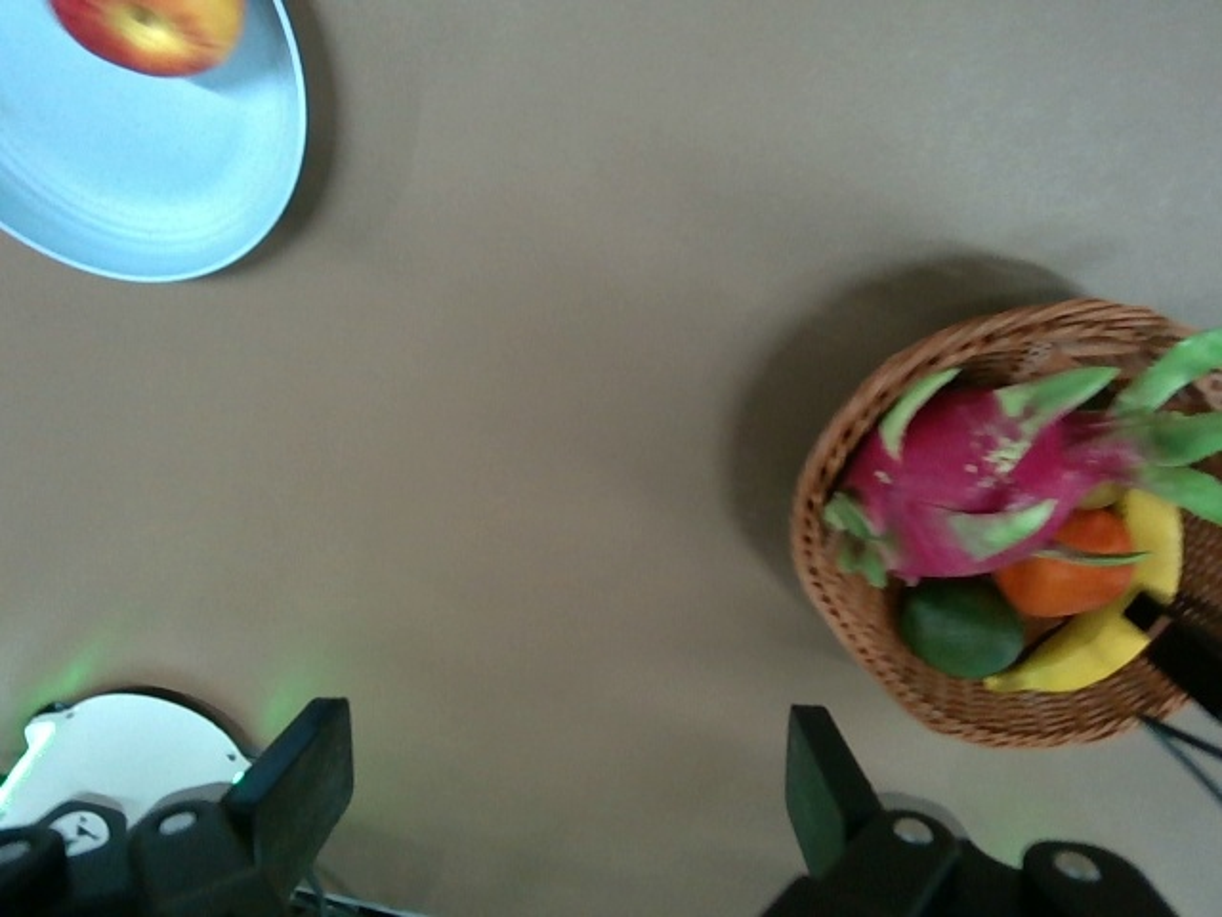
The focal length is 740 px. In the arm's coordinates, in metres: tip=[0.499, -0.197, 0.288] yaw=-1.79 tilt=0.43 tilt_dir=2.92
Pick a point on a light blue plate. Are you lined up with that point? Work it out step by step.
Light blue plate: pixel (138, 176)
Spot straight below the gripper: (595, 326)
Gap right in the picture ≈ -0.225 m
Gap up in the picture ≈ 0.086 m
Picture right, in the arm's axes = (cos(yaw), sin(yaw)) = (cos(-1.79), sin(-1.79)) = (-0.217, -0.976)
Picture up, in the arm's axes = (-sin(yaw), cos(yaw)) = (0.976, -0.217)
Move = gap right * picture right + gap up * picture up = -0.225 * (-0.217, -0.976) + 0.086 * (0.976, -0.217) = (0.133, 0.201) m
New position = tip + move = (0.499, -0.197) + (0.133, 0.201) = (0.632, 0.004) m
Length of the move = sqrt(0.133^2 + 0.201^2) = 0.241 m
Lined up (within 0.02 m)? 0.241 >= 0.02, so no
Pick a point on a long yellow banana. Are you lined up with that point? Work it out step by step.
Long yellow banana: pixel (1100, 640)
Spot straight below the gripper: (595, 326)
Gap right in the picture ≈ 0.295 m
Gap up in the picture ≈ -0.175 m
Picture right, in the arm's axes = (cos(yaw), sin(yaw)) = (cos(-1.79), sin(-1.79)) = (-0.217, -0.976)
Picture up, in the arm's axes = (-sin(yaw), cos(yaw)) = (0.976, -0.217)
Move = gap right * picture right + gap up * picture up = 0.295 * (-0.217, -0.976) + (-0.175) * (0.976, -0.217) = (-0.235, -0.250) m
New position = tip + move = (0.499, -0.197) + (-0.235, -0.250) = (0.264, -0.447) m
Length of the move = sqrt((-0.235)^2 + (-0.250)^2) = 0.343 m
Lined up (within 0.02 m)? 0.343 >= 0.02, so no
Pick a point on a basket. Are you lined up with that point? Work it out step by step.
Basket: pixel (1020, 344)
Spot straight below the gripper: (595, 326)
Gap right in the picture ≈ 0.197 m
Gap up in the picture ≈ 0.014 m, ignoring height (the point only appears below the landing spot because of the viewpoint)
Picture right, in the arm's axes = (cos(yaw), sin(yaw)) = (cos(-1.79), sin(-1.79)) = (-0.217, -0.976)
Picture up, in the arm's axes = (-sin(yaw), cos(yaw)) = (0.976, -0.217)
Move = gap right * picture right + gap up * picture up = 0.197 * (-0.217, -0.976) + 0.014 * (0.976, -0.217) = (-0.029, -0.195) m
New position = tip + move = (0.499, -0.197) + (-0.029, -0.195) = (0.470, -0.392) m
Length of the move = sqrt((-0.029)^2 + (-0.195)^2) = 0.197 m
Lined up (within 0.02 m)? 0.197 >= 0.02, so no
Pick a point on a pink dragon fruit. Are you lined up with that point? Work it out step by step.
Pink dragon fruit: pixel (965, 482)
Spot straight below the gripper: (595, 326)
Gap right in the picture ≈ 0.165 m
Gap up in the picture ≈ -0.035 m
Picture right, in the arm's axes = (cos(yaw), sin(yaw)) = (cos(-1.79), sin(-1.79)) = (-0.217, -0.976)
Picture up, in the arm's axes = (-sin(yaw), cos(yaw)) = (0.976, -0.217)
Move = gap right * picture right + gap up * picture up = 0.165 * (-0.217, -0.976) + (-0.035) * (0.976, -0.217) = (-0.070, -0.153) m
New position = tip + move = (0.499, -0.197) + (-0.070, -0.153) = (0.429, -0.350) m
Length of the move = sqrt((-0.070)^2 + (-0.153)^2) = 0.168 m
Lined up (within 0.02 m)? 0.168 >= 0.02, so no
